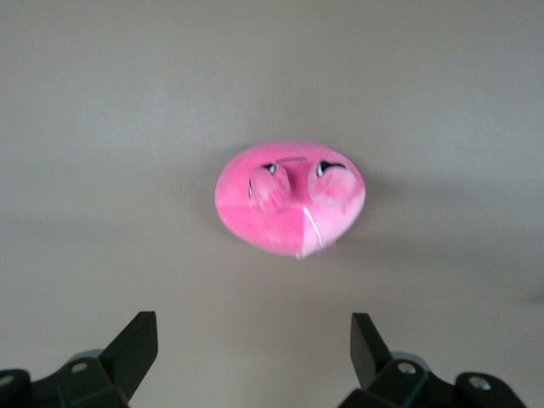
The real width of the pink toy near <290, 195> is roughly 16.7 cm.
